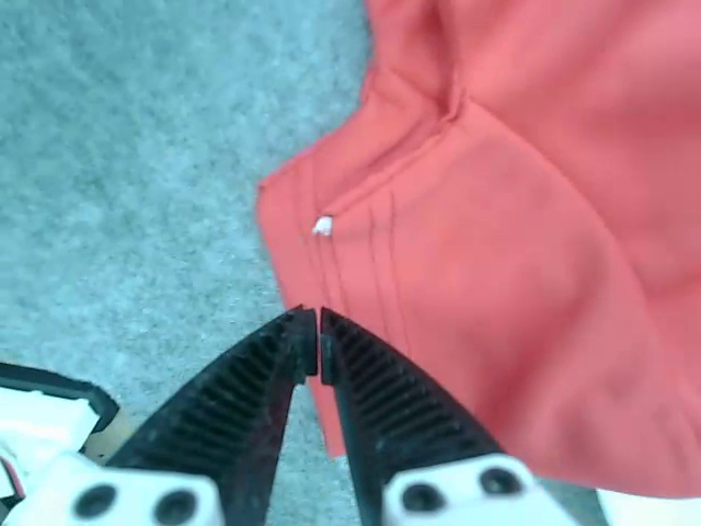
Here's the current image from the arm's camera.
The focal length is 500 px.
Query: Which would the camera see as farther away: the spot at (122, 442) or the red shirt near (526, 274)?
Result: the spot at (122, 442)
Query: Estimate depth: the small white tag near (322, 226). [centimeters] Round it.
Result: approximately 14 centimeters
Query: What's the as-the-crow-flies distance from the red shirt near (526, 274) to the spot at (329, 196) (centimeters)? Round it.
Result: approximately 6 centimeters
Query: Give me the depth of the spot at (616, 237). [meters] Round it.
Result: approximately 0.14 meters
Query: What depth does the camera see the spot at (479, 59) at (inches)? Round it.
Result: approximately 5 inches
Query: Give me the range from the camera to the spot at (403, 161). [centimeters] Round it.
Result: approximately 13 centimeters
